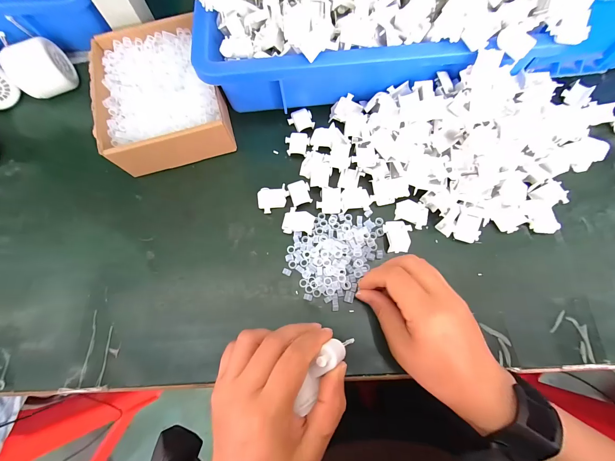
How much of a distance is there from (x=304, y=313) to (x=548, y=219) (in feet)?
0.888

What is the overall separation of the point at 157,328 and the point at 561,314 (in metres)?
0.400

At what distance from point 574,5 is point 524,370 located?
33.7 centimetres

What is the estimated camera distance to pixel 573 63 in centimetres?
33.3

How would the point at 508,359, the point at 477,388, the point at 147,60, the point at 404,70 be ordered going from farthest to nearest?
1. the point at 147,60
2. the point at 404,70
3. the point at 508,359
4. the point at 477,388

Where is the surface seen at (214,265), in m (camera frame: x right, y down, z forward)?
(-0.101, 0.038, 0.298)

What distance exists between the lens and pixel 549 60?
331 mm

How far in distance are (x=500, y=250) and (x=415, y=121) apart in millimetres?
162

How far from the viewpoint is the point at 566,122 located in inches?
12.44

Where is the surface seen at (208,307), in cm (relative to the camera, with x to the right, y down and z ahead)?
(-10.2, 7.8, 28.2)

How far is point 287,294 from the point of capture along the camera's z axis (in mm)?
285

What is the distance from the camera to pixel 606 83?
34.2cm

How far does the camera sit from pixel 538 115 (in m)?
0.280

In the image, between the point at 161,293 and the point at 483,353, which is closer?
the point at 483,353

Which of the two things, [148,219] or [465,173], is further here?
[148,219]

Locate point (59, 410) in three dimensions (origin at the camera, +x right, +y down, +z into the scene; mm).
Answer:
(-552, 401, 613)

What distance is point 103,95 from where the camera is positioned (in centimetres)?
31.6

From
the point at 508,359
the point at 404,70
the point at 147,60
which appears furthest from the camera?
the point at 147,60

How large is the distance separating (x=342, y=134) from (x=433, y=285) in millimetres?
199

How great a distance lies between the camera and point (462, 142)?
0.284 metres

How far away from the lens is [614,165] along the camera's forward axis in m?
0.312

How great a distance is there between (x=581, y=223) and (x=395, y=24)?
0.287m
